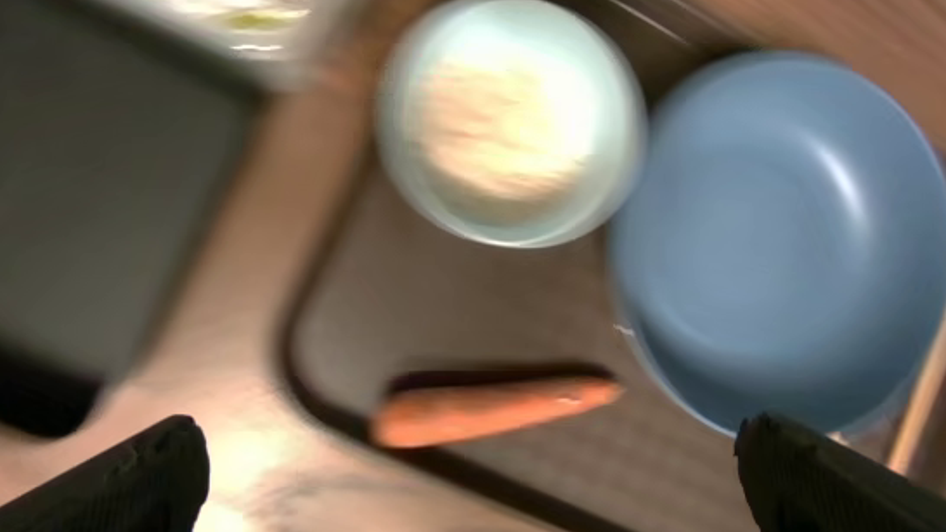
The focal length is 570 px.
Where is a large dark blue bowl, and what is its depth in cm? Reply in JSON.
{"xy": [785, 227], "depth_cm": 33.6}
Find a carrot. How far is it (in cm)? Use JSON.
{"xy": [435, 416], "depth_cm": 27.4}
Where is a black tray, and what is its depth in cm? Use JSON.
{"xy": [427, 302], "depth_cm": 30.2}
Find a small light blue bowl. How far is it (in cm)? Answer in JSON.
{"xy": [492, 26], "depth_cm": 28.2}
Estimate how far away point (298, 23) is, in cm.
23.2
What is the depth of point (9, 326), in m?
0.270
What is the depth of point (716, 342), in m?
0.329
